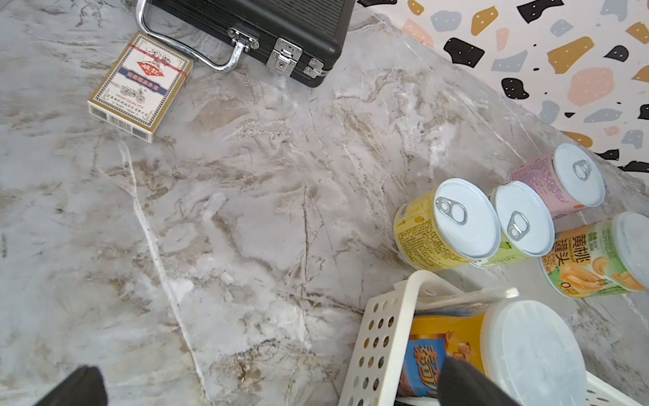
**What's nearer the camera in this picture, point [428, 159] or the card packet at [140, 86]?**
The card packet at [140, 86].

**Is point [241, 44] located more distant from the camera compared to point [110, 253]? (yes/no)**
Yes.

**point [631, 59] vs point [65, 386], which is further away**
Point [631, 59].

**What is the distance between the camera and point [548, 194]?**
452 millimeters.

